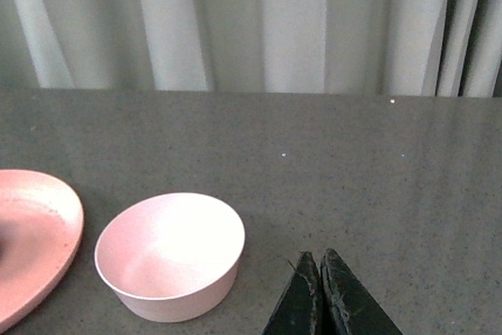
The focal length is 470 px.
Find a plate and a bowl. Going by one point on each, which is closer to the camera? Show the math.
Plate: pixel (35, 209), depth ≈ 48.3 cm
Bowl: pixel (167, 253), depth ≈ 43.3 cm
Compare the depths: 43.3 < 48.3
Answer: bowl
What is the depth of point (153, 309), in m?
0.353
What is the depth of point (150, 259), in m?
0.425
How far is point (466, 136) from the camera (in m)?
0.619
